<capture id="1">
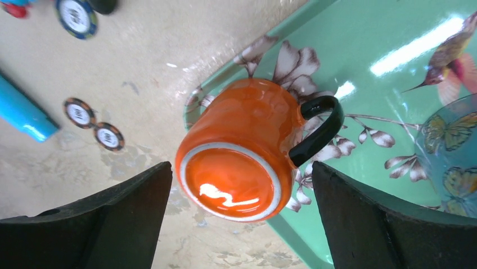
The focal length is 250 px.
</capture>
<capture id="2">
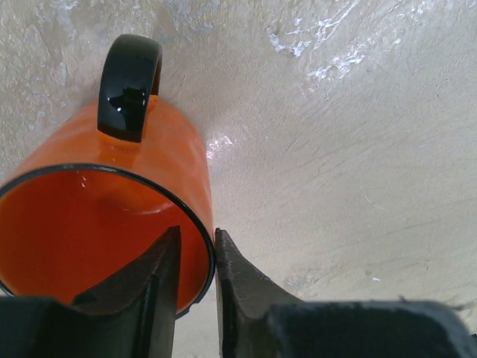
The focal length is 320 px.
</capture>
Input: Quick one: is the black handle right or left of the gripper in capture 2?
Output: Left.
